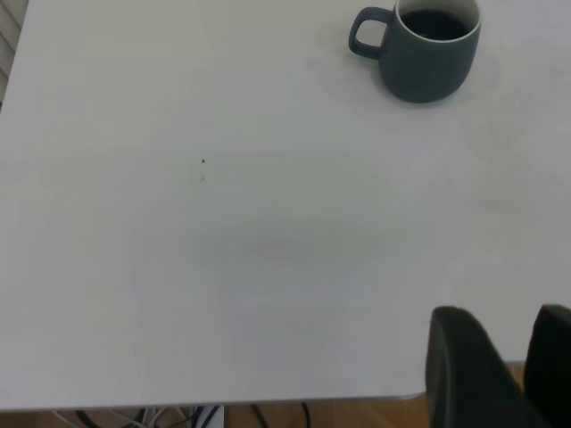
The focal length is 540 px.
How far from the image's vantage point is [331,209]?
0.524 m

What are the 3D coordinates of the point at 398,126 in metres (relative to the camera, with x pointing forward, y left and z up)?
(0.563, -0.110, 0.097)

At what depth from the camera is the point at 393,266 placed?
49.9 cm

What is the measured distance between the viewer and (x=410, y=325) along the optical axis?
0.475 m

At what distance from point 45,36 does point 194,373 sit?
0.420 metres

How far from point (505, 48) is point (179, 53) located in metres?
0.357

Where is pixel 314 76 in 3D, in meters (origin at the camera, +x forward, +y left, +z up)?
(0.592, -0.025, 0.156)

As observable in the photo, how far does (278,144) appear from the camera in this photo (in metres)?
0.556

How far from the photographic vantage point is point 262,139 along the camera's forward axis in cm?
55.9

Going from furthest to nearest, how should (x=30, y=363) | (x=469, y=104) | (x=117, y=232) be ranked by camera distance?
(x=469, y=104), (x=117, y=232), (x=30, y=363)

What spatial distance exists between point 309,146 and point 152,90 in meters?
0.181

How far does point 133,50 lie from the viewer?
2.000 feet

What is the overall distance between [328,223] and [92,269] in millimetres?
222

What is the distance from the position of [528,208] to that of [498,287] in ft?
0.289

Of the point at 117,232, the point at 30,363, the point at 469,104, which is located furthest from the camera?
the point at 469,104

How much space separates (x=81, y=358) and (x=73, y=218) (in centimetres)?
13.5

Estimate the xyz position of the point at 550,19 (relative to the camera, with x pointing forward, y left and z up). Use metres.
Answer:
(0.621, -0.291, 0.227)

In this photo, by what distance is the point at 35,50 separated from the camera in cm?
61.2

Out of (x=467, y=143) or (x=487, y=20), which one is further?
(x=487, y=20)

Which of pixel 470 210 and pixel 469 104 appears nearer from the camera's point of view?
pixel 470 210

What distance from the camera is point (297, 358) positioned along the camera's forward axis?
0.465 m

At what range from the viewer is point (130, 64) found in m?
0.601

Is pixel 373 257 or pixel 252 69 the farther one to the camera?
pixel 252 69
